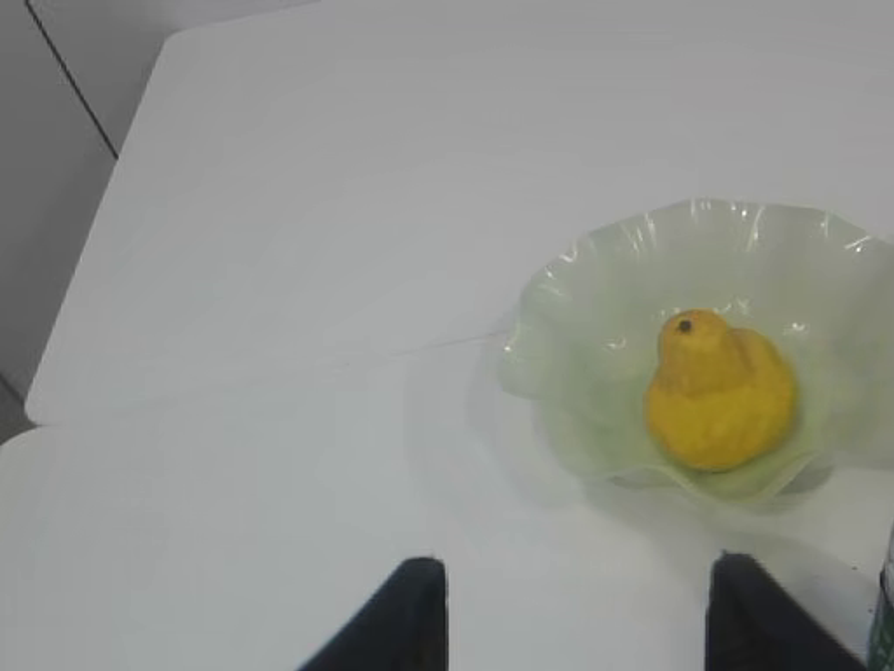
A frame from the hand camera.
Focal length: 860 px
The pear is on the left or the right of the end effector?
Right
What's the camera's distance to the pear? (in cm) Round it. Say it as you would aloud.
Forty centimetres
